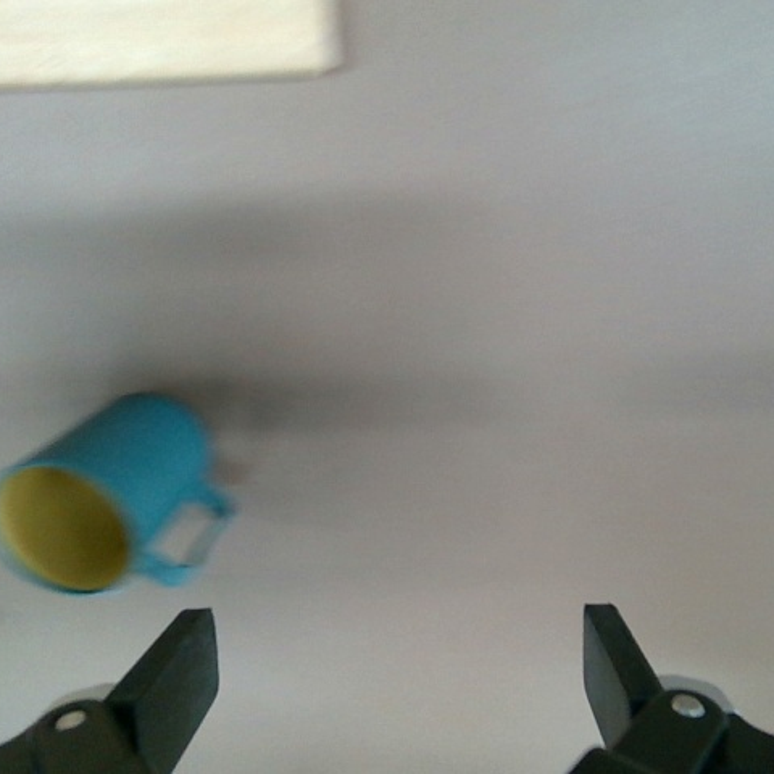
What's the distance from the claw tips to the cup? Tell me briefly.
23.6 centimeters in a straight line.
